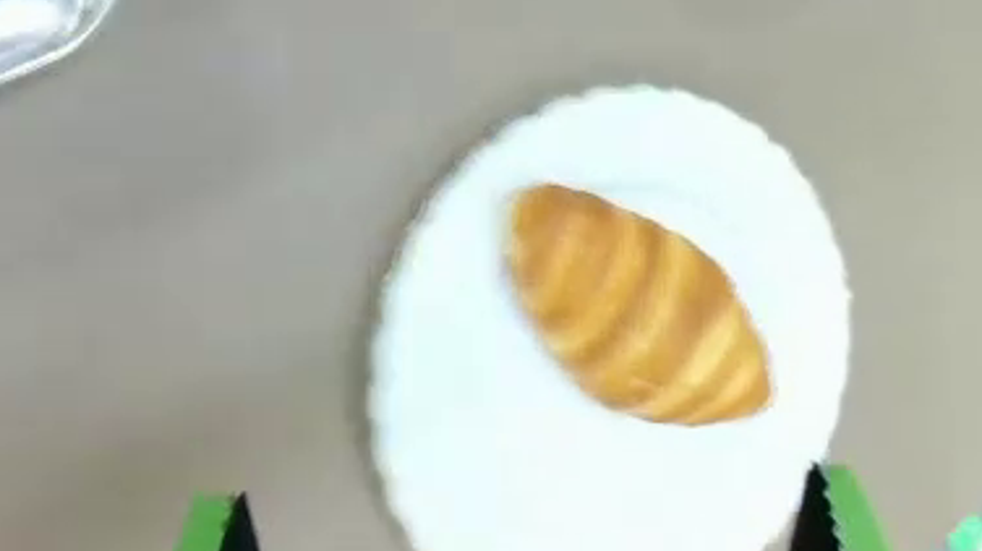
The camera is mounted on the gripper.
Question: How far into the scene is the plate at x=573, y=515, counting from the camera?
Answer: ~36.8 cm

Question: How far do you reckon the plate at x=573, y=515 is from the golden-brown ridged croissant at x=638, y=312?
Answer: ~9.4 cm

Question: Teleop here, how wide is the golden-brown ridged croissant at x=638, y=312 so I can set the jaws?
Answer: ~6.7 cm

